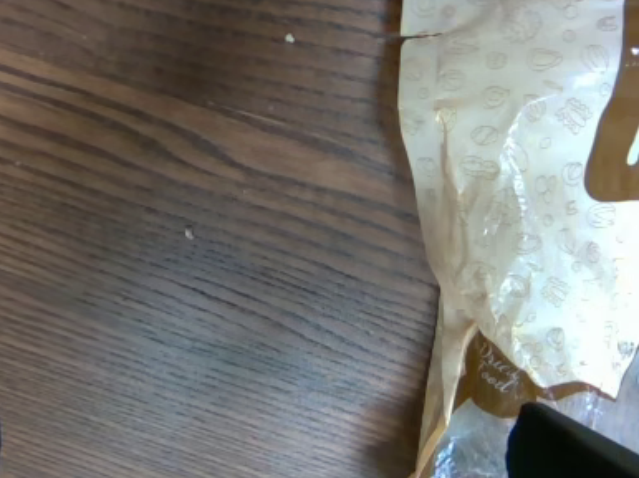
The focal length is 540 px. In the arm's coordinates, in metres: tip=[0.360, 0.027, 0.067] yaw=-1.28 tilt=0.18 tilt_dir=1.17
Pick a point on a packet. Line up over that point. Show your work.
Packet: at (588, 96)
Going straight down, the gripper lands at: (276, 266)
Error right in the image ≈ 0.067 m
Error up in the image ≈ 0.055 m
Image right, in the arm's axes = (cos(yaw), sin(yaw)) = (cos(-1.28), sin(-1.28)) = (0.287, -0.958)
Image up, in the arm's axes = (-sin(yaw), cos(yaw)) = (0.958, 0.287)
Move = error right × image right + error up × image up = 0.067 × (0.287, -0.958) + 0.055 × (0.958, 0.287) = (0.072, -0.048) m
New position = tip + move = (0.360, 0.027) + (0.072, -0.048) = (0.432, -0.021) m
Distance to move = √(0.072² + (-0.048)²) = 0.087 m
Lined up already (within 0.02 m)? 0.087 ≥ 0.02, so no
